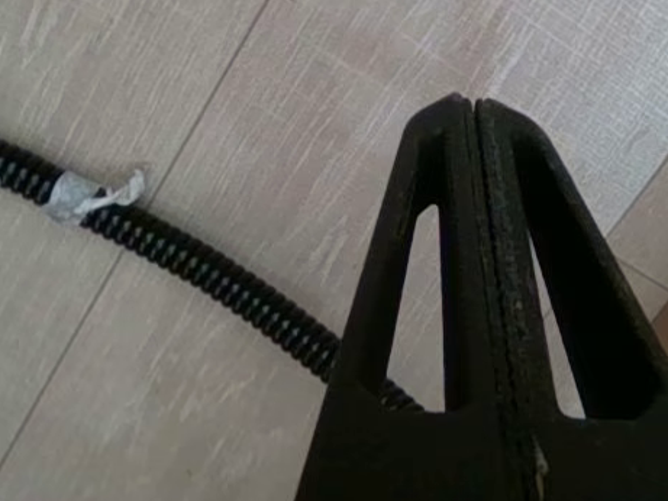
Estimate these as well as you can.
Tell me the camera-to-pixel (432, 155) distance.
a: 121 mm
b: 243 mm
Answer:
a
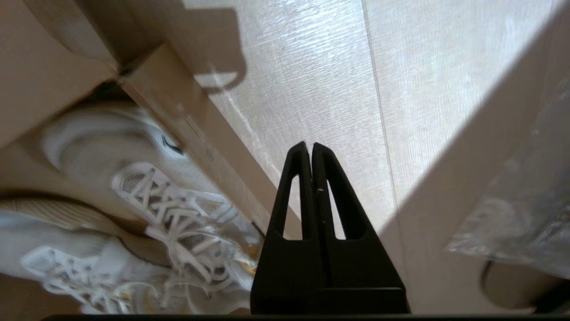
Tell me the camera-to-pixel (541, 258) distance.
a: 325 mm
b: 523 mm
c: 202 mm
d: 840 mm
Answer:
b
